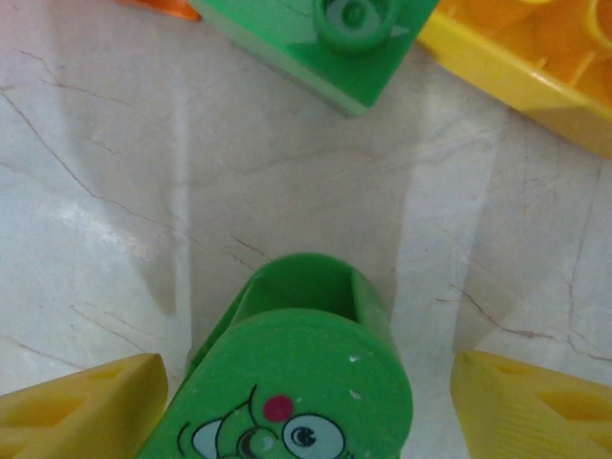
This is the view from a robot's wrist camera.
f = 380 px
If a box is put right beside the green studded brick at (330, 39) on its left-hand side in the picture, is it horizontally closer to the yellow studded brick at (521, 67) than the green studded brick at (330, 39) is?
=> no
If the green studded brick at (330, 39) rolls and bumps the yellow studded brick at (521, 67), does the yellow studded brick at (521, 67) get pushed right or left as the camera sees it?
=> right
